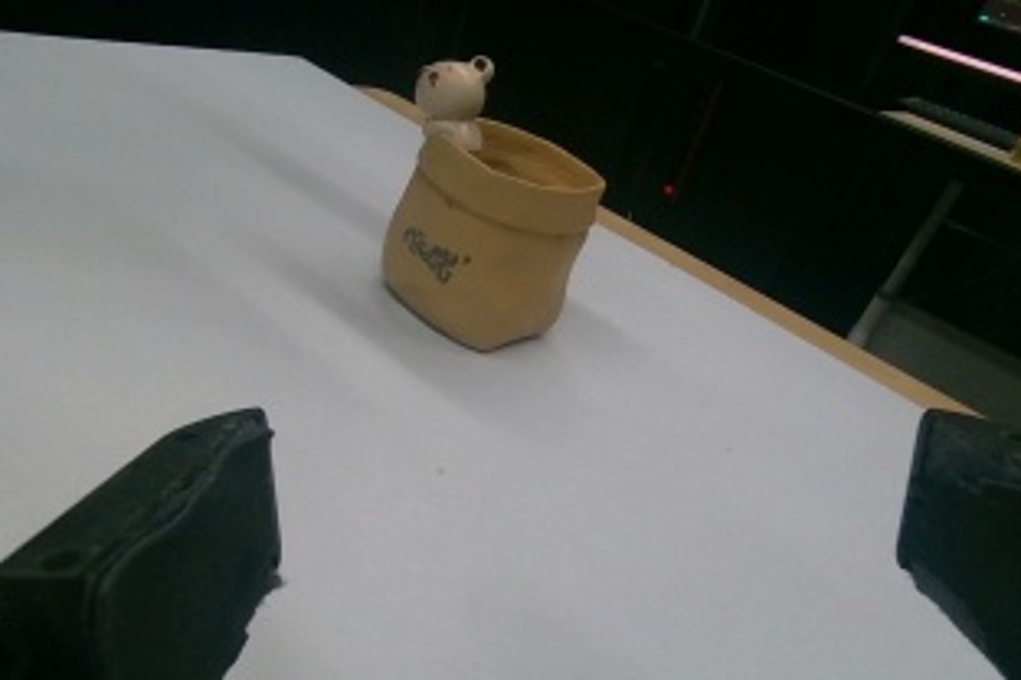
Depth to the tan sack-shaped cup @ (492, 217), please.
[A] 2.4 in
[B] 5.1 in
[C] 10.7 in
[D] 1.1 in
[C]

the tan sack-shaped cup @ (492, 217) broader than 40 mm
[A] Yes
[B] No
[A]

